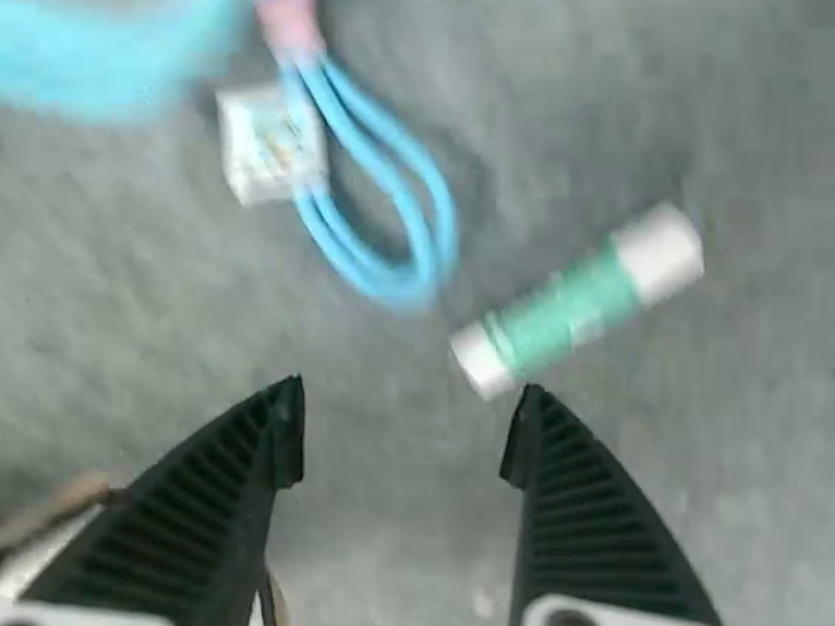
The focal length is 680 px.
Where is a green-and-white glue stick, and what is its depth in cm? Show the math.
Position in the image: (577, 300)
Endpoints: (463, 370), (696, 231)
Span in pixels = sqrt((696 - 463)^2 + (370 - 231)^2) = 271 px
Real span: about 8.9 cm
Distance from the camera = focal length * real span / span in pixels = 680 * 8.9 / 271 = 22.3 cm
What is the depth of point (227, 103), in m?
0.211
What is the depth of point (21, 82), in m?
0.207
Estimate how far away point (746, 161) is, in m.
0.219
